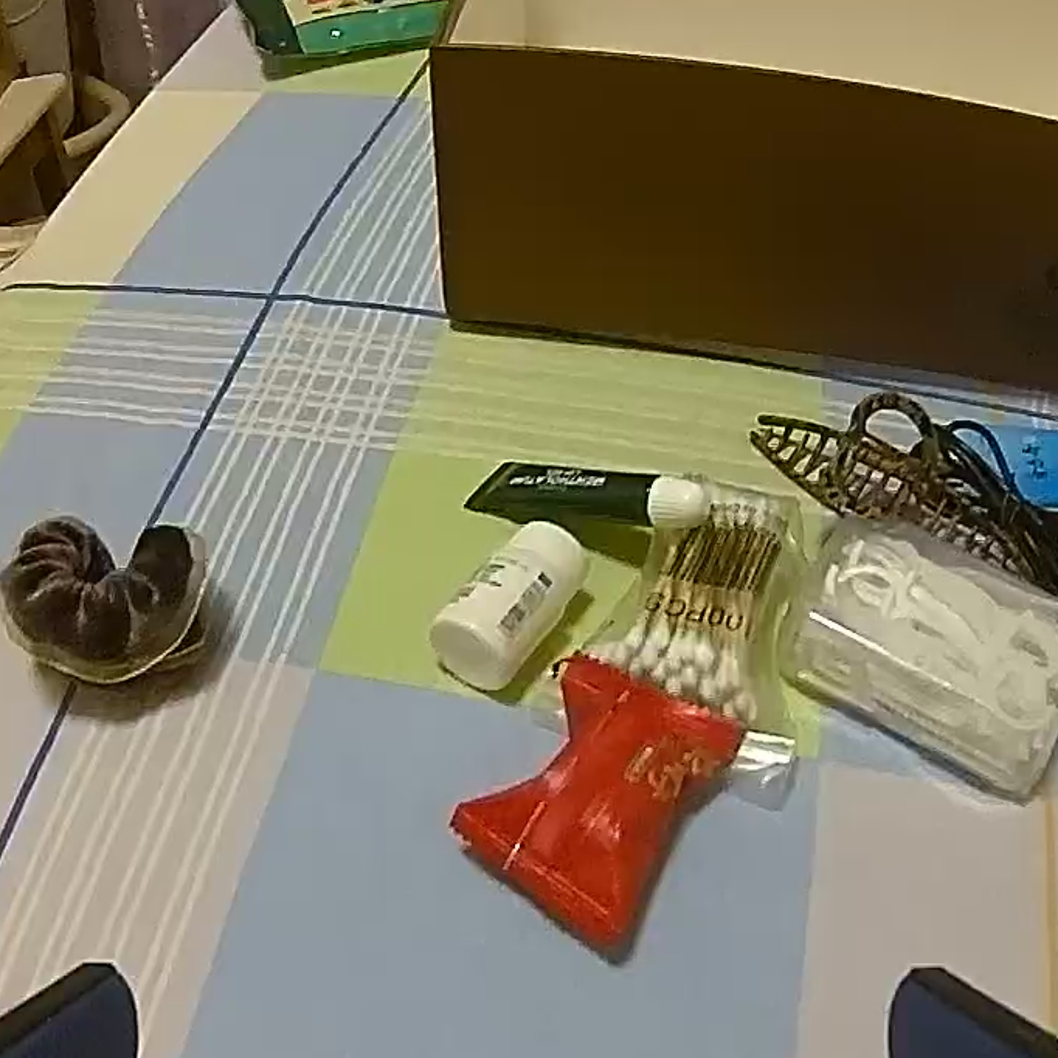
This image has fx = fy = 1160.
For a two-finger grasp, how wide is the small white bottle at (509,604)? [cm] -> 3 cm
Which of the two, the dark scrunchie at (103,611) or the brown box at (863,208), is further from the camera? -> The brown box
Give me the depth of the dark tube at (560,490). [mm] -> 357 mm
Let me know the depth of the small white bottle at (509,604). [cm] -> 32 cm
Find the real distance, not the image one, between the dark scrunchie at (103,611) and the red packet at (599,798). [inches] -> 6 in
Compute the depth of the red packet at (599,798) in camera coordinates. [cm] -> 28 cm
